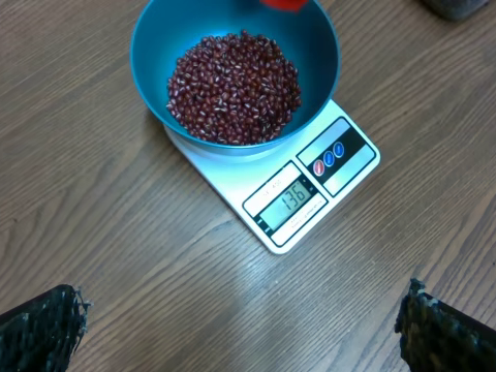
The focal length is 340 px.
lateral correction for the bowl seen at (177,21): Left.
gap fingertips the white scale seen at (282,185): 9.3in.
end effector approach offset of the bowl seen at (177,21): 10.5in.
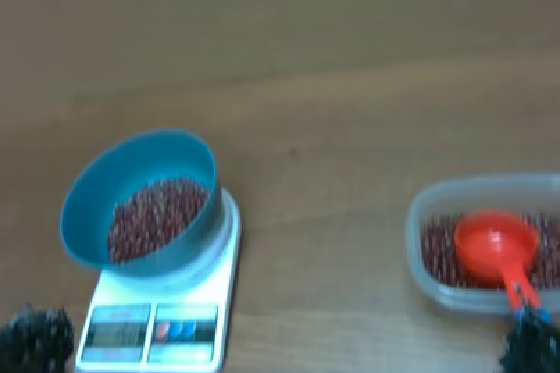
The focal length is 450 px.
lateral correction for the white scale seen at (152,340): Left.
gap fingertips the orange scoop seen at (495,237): 13.8in.
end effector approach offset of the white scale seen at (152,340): 10.2in.
